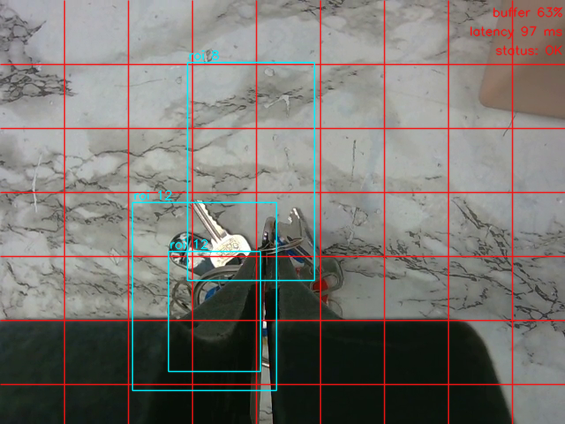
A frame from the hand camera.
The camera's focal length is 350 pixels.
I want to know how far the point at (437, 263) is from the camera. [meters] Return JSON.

{"estimate_m": 0.188}

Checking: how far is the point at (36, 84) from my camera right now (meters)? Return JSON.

{"estimate_m": 0.245}

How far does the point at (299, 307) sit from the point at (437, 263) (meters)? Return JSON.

{"estimate_m": 0.130}

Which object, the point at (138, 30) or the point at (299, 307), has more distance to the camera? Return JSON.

{"estimate": "point at (138, 30)"}

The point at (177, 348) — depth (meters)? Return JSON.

{"estimate_m": 0.033}

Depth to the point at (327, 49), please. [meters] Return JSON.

{"estimate_m": 0.199}

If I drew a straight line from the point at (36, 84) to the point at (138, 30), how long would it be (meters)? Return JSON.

{"estimate_m": 0.087}

